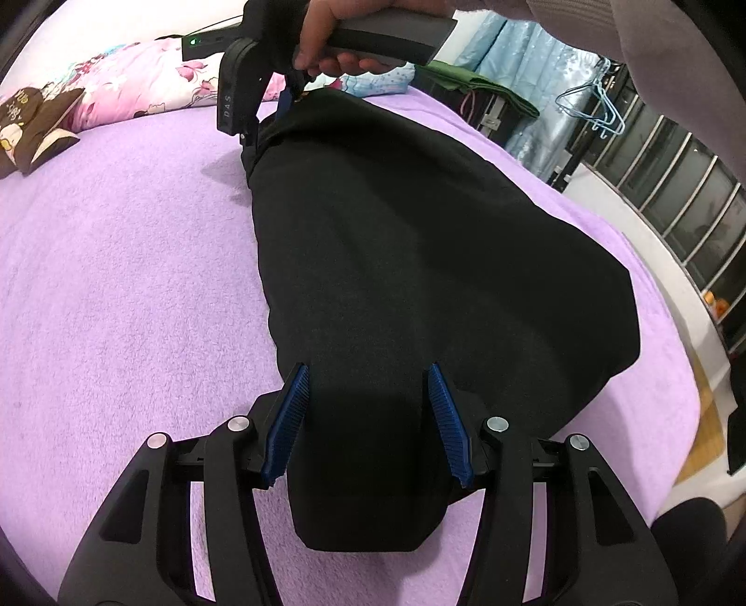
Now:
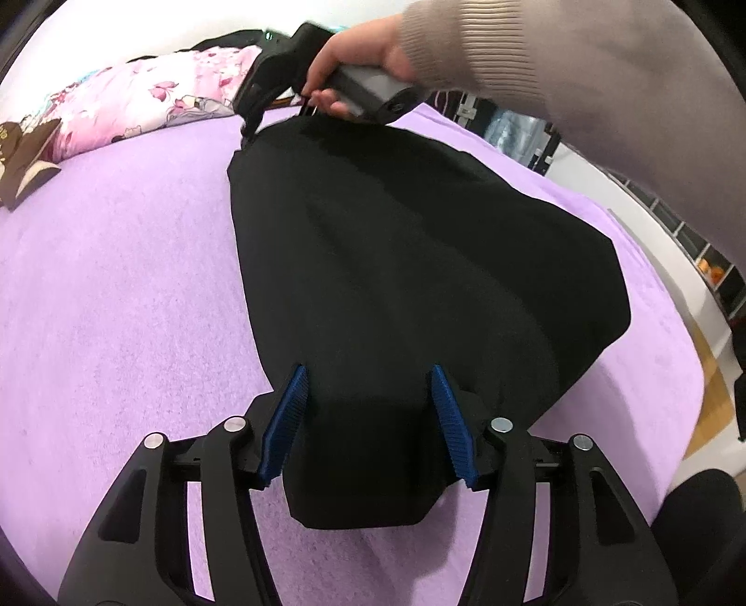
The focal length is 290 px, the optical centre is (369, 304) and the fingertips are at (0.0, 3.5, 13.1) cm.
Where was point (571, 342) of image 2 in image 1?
[582, 366]
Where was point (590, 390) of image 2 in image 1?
[593, 409]
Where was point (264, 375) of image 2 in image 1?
[277, 369]
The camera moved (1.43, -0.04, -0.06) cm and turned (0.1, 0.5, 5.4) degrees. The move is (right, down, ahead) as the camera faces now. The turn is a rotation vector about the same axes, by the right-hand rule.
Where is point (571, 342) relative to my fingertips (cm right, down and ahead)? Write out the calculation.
In image 1: (582, 366)
Lens distortion: too large to triangulate
Depth by eye ≈ 13.7 cm
Right of the camera ≈ 11.7 cm
Down from the camera ≈ 2.2 cm
Offset = (right, down, depth) - fingertips = (11.7, 2.2, 13.7) - (0.0, 3.5, 13.1) = (11.7, -1.3, 0.6) cm
Between the fingers? no
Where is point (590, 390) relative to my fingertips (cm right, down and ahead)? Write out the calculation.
In image 1: (593, 409)
Lens distortion: too large to triangulate
Depth by eye ≈ 20.7 cm
Right of the camera ≈ 21.2 cm
Down from the camera ≈ 8.2 cm
Offset = (right, down, depth) - fingertips = (21.2, 8.2, 20.7) - (0.0, 3.5, 13.1) = (21.2, 4.7, 7.6) cm
Between the fingers? no
